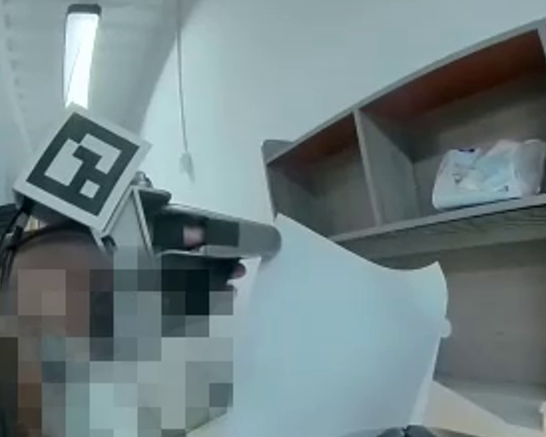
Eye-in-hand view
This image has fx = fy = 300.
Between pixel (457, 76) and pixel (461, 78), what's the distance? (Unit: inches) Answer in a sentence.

Measured point to point, pixel (457, 76) and pixel (461, 78) are 0.5 inches apart.

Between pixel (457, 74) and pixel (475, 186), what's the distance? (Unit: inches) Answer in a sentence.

Measured point to point, pixel (457, 74) and pixel (475, 186) are 6.9 inches apart.

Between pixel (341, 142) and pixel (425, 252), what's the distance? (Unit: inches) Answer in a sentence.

Measured point to point, pixel (341, 142) and pixel (425, 252) are 11.8 inches apart.

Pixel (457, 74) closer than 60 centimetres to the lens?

yep

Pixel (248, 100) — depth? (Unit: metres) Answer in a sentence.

From where the picture was taken, pixel (248, 100) is about 1.121 metres away.

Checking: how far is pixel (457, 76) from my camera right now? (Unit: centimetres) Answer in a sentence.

The estimated depth of pixel (457, 76) from the camera is 38.6 centimetres.

